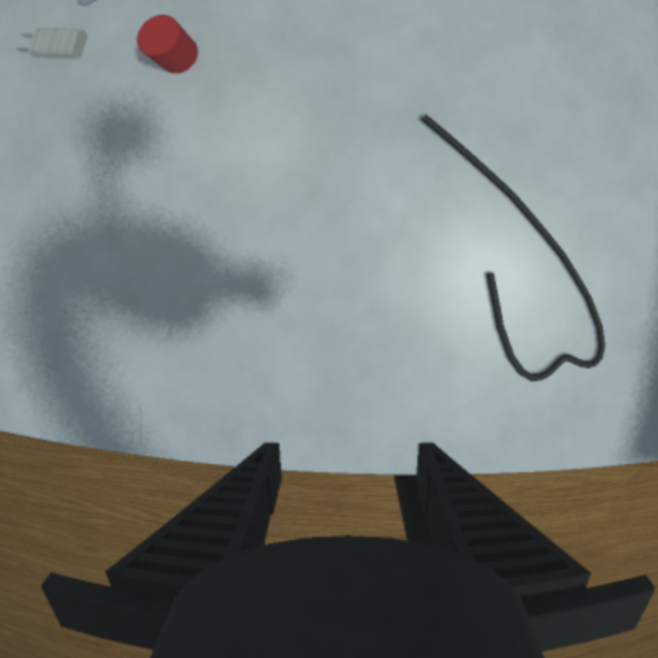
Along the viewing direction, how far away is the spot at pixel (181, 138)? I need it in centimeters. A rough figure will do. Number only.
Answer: 30
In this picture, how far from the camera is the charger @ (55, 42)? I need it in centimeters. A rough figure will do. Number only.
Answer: 26
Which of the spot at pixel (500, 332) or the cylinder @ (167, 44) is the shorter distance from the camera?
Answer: cylinder @ (167, 44)
